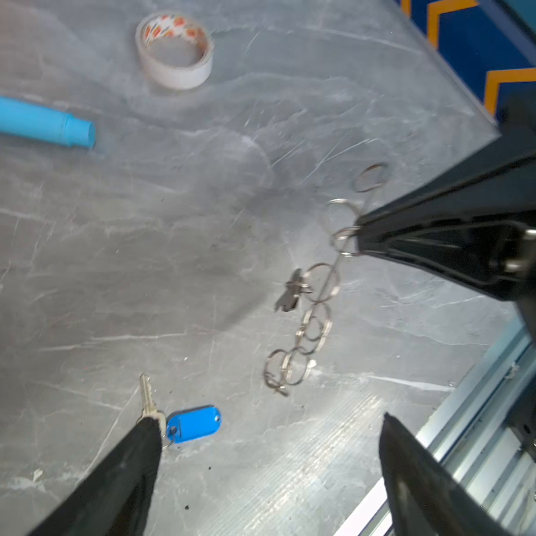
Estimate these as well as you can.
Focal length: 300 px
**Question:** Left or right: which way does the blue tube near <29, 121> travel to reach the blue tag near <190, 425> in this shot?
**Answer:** Right

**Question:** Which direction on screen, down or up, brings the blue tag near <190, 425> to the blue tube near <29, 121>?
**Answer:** Up

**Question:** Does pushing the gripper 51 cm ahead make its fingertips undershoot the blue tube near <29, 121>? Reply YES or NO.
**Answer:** NO

